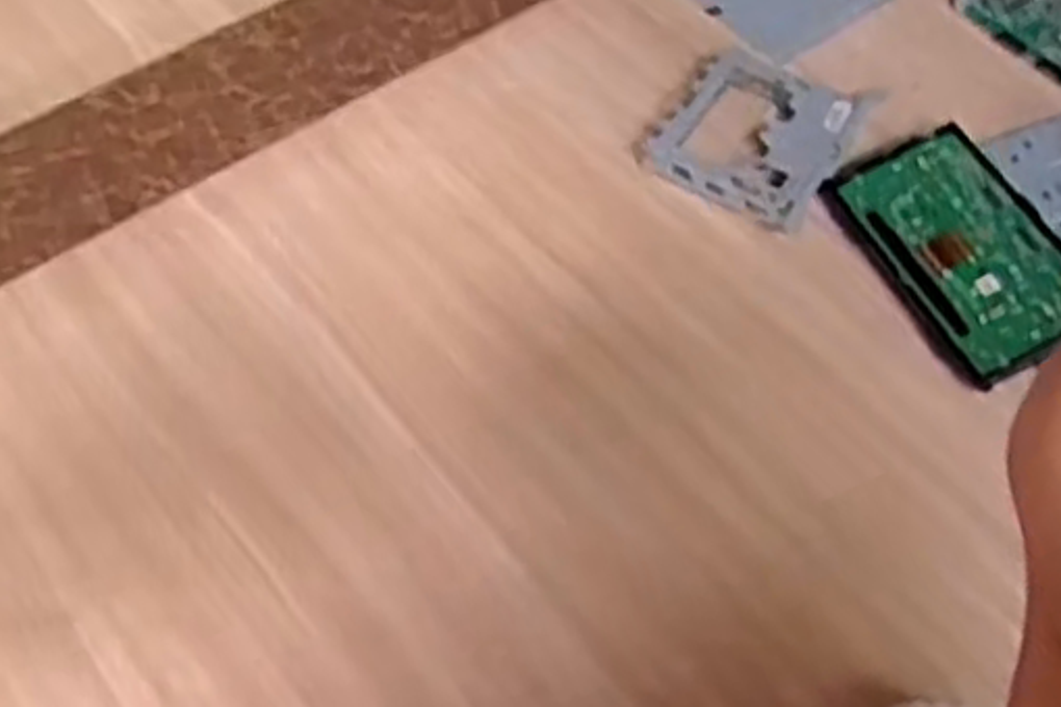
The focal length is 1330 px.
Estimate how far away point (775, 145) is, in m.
1.054
